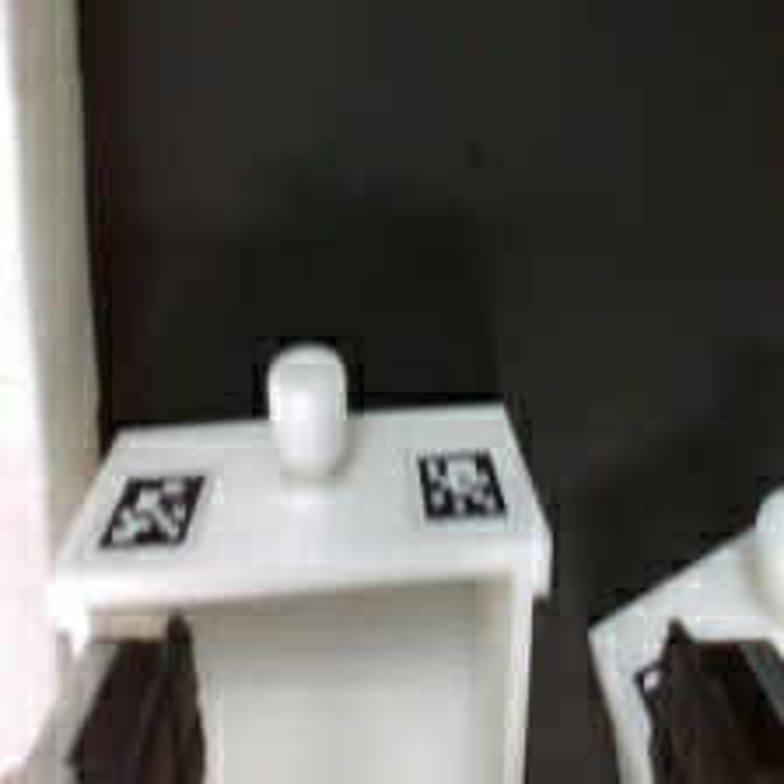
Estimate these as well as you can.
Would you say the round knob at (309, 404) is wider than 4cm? No
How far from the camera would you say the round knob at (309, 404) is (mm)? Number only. 133
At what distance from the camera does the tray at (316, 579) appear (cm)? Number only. 12.6
